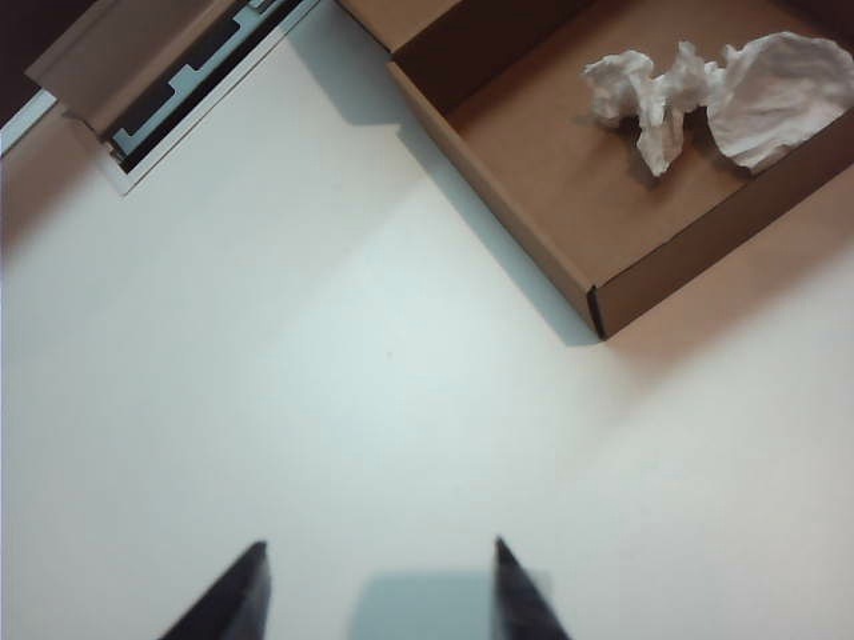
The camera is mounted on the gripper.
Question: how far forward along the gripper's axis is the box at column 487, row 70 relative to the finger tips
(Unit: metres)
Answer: Approximately 0.339 metres.

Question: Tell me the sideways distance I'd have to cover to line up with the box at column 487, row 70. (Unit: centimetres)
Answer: I'd say 3.6 centimetres to the right.

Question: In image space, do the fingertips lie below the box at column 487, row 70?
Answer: Yes.

